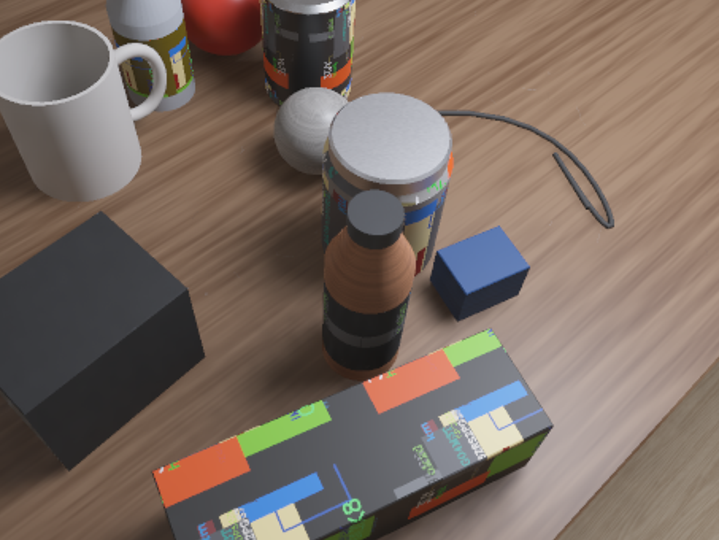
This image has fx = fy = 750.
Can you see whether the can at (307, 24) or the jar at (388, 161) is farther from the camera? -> The can.
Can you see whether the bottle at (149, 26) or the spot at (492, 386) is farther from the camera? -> The bottle at (149, 26).
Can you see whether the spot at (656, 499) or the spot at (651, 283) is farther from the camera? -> The spot at (656, 499).
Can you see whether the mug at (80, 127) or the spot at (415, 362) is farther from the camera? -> The mug at (80, 127).
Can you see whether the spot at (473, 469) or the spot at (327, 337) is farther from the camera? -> The spot at (327, 337).
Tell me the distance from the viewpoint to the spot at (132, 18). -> 22 inches.
